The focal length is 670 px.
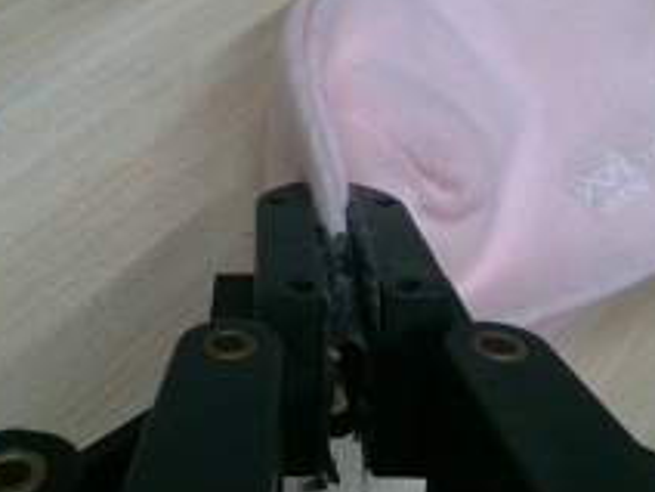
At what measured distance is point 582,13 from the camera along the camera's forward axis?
0.478ft

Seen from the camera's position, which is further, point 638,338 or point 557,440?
point 638,338

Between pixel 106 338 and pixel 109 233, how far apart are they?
0.017 meters

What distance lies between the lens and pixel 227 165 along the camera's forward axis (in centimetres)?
11.9

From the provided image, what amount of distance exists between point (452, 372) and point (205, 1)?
0.307 ft

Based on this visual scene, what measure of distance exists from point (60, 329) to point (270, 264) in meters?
0.047

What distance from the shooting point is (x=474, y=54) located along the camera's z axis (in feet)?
0.434

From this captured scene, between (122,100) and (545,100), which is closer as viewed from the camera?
(122,100)

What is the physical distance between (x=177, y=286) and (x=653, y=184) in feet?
0.306

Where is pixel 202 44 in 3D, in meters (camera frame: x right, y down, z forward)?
(-0.024, -0.038, 0.125)

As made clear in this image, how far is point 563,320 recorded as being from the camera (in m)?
0.125

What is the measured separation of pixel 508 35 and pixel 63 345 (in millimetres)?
104

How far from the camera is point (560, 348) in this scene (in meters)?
0.124

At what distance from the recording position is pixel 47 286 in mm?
103

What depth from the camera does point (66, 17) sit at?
117 millimetres

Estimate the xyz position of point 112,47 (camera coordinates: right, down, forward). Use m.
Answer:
(-0.040, -0.036, 0.118)

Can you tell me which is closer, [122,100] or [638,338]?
[122,100]

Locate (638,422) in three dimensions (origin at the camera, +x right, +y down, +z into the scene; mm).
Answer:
(58, 33, 134)

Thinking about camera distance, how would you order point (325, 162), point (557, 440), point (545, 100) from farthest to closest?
point (545, 100), point (325, 162), point (557, 440)

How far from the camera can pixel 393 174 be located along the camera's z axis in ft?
0.369

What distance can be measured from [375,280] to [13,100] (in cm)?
7.4

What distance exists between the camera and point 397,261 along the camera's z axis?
0.077 m

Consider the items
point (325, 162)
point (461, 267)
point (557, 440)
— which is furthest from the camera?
point (461, 267)
